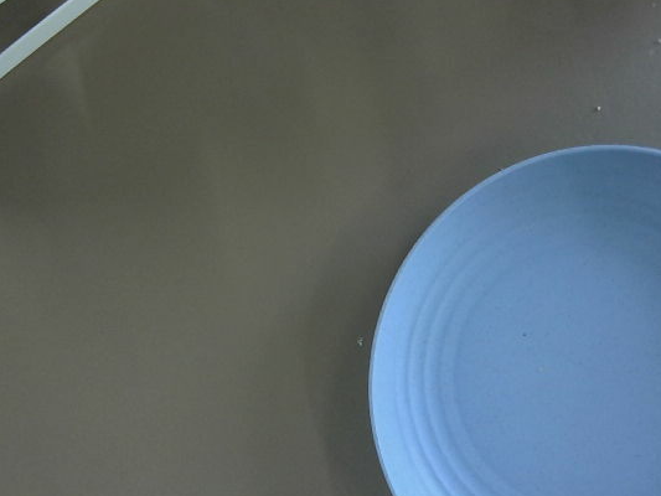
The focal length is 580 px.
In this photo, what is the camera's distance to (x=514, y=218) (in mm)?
289

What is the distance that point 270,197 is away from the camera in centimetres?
29.7

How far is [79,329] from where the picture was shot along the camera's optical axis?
0.294 metres

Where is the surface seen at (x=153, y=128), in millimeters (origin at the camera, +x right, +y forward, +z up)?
(-92, 298, 62)

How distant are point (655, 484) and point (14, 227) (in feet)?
1.148

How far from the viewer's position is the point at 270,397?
11.55 inches

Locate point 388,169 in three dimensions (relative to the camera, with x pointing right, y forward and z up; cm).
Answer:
(3.0, 29.8, 4.1)

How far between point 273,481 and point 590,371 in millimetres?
169

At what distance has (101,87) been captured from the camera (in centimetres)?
29.9

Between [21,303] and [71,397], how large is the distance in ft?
0.181

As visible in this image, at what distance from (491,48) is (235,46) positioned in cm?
13.3

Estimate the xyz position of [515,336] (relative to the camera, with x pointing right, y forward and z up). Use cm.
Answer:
(9.3, 29.3, -4.5)

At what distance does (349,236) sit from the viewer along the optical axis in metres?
0.297

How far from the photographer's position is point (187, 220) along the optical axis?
0.297 m

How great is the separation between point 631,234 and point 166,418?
253 millimetres

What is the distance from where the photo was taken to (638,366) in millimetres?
292

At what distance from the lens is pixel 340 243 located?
0.297 metres

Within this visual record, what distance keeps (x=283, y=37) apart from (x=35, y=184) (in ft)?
0.492
